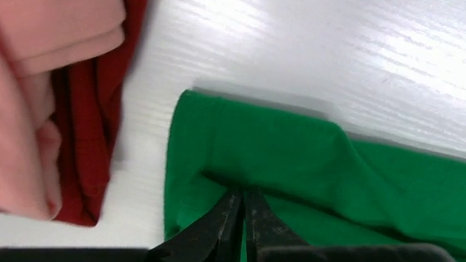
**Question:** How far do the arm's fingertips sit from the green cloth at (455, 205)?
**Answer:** About 4.2 inches

